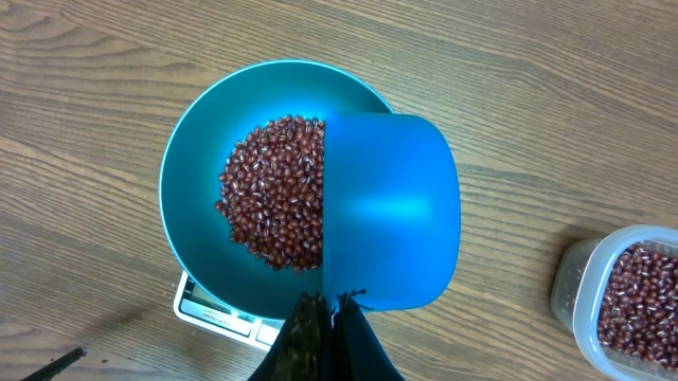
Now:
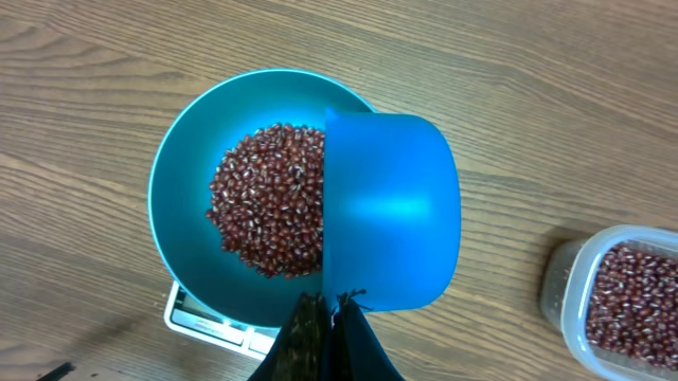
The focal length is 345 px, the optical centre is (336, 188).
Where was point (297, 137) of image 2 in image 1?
[307, 129]
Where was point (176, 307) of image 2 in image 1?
[185, 297]
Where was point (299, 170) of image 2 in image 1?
[309, 163]
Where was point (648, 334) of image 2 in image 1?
[662, 337]
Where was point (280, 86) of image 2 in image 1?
[291, 77]
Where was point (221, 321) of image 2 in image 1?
[229, 312]
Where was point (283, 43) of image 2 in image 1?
[295, 35]
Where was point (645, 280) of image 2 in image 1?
[661, 282]
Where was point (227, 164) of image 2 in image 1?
[237, 156]
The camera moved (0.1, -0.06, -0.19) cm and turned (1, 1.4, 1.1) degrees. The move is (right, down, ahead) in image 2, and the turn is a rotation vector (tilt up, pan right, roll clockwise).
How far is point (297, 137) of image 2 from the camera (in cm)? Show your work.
Match in image 1: (307, 129)
Lens distortion: small
Corrected for the turn = (307, 129) rotated by (-1, -1.4, -1.1) degrees = (298, 136)
Parallax in x = 298 - 297 = 1 px, too small to triangulate
Estimated depth ≈ 27.3 cm
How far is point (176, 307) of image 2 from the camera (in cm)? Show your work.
Match in image 1: (185, 297)
Lens distortion: small
Corrected for the turn = (185, 297) rotated by (-1, -1.4, -1.1) degrees = (176, 308)
Parallax in y = 308 - 307 = 1 px, too small to triangulate
Estimated depth ≈ 29.9 cm
